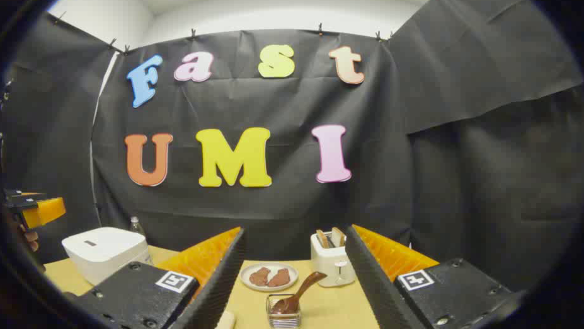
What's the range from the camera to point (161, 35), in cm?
It's roughly 107.4 centimeters from the lens.
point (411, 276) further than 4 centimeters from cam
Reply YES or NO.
YES
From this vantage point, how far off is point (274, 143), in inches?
The depth is 37.7 inches.
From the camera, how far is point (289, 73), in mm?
Approximately 979 millimeters.
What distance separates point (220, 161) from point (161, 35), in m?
Best guess: 1.416 meters.
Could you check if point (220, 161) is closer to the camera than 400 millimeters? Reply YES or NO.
NO
